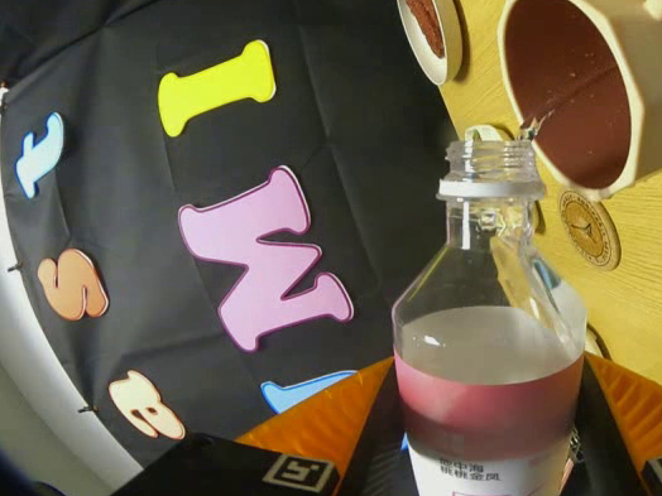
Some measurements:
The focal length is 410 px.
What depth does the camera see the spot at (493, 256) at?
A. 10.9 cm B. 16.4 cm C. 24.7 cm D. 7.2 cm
A
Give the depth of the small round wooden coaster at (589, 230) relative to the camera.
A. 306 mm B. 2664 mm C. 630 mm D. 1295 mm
A
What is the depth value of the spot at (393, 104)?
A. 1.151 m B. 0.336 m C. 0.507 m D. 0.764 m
D
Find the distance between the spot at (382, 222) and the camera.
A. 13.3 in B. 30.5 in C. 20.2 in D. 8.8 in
B
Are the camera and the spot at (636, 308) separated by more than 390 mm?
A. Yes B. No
B
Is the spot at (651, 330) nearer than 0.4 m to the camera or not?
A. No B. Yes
B
